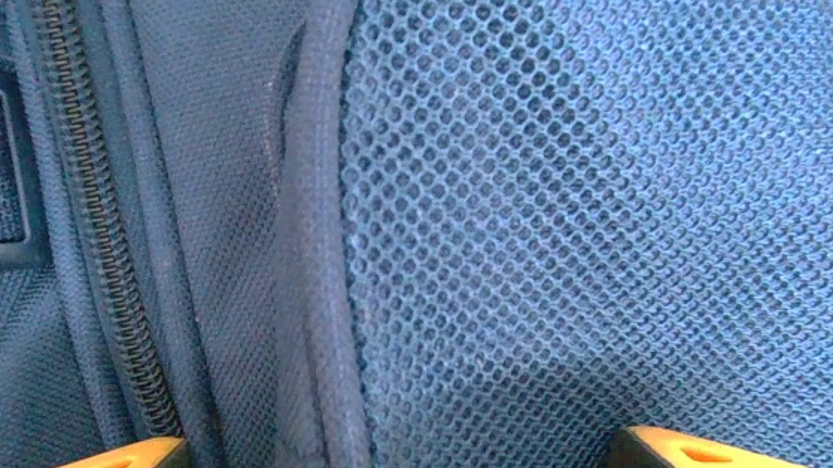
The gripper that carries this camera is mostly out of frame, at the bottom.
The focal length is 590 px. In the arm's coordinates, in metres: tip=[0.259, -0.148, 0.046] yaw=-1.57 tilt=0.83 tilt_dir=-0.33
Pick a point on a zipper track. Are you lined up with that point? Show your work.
Zipper track: pixel (67, 75)
Spot straight below the gripper: (407, 467)
Error right in the image ≈ -0.057 m
Error up in the image ≈ 0.057 m
Image right, in the arm's axes = (cos(yaw), sin(yaw)) = (cos(-1.57), sin(-1.57)) = (0.001, -1.000)
Image up, in the arm's axes = (-sin(yaw), cos(yaw)) = (1.000, 0.001)
Move = error right × image right + error up × image up = -0.057 × (0.001, -1.000) + 0.057 × (1.000, 0.001) = (0.057, 0.057) m
New position = tip + move = (0.259, -0.148) + (0.057, 0.057) = (0.316, -0.091) m
Distance to move = √(0.057² + 0.057²) = 0.081 m
Lined up (within 0.02 m)? 0.081 ≥ 0.02, so no
